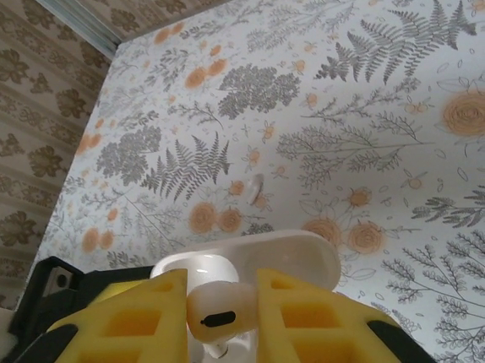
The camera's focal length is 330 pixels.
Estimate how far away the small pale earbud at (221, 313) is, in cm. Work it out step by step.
Physical span ≈ 1.5 cm
Opposite edges: (221, 281), (221, 341)
Span in pixels = 341 − 281 = 60 px
Depth = focal length × physical span ÷ span in pixels = 330 × 1.5 ÷ 60 = 8.2 cm
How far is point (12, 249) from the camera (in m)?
0.62
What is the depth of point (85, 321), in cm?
6.6
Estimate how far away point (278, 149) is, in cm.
38.4
